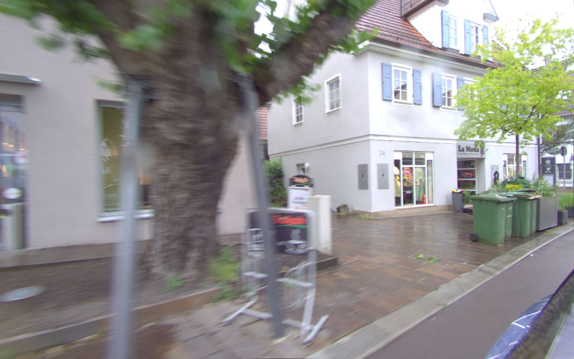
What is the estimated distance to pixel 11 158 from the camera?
5748 millimetres

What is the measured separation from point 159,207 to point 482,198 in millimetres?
6858

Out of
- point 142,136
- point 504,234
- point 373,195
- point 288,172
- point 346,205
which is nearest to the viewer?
point 142,136

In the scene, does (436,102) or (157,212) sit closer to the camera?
(157,212)

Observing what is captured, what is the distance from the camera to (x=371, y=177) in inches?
428

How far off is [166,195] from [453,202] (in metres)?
12.8

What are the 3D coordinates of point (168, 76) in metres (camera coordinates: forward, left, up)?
(2.20, 0.85, 0.71)

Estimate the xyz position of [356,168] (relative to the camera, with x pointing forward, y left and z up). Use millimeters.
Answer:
(11586, -2852, 270)

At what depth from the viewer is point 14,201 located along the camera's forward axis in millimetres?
5792

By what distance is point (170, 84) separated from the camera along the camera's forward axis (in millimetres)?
2235

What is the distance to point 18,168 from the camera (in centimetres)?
581

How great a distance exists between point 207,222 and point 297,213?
84.9 inches

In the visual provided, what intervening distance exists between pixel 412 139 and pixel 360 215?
12.2 feet

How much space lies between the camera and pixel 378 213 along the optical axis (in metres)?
10.9

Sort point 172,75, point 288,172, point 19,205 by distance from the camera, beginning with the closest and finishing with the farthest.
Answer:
point 172,75 < point 19,205 < point 288,172

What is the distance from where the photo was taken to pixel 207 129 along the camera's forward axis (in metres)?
2.61

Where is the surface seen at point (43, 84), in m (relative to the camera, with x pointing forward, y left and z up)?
(5.64, 4.55, 1.67)

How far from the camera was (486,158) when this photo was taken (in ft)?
45.7

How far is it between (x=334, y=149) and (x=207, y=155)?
412 inches

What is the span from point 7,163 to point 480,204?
9.97m

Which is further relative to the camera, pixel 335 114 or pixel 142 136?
pixel 335 114

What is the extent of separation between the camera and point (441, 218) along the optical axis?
33.3ft
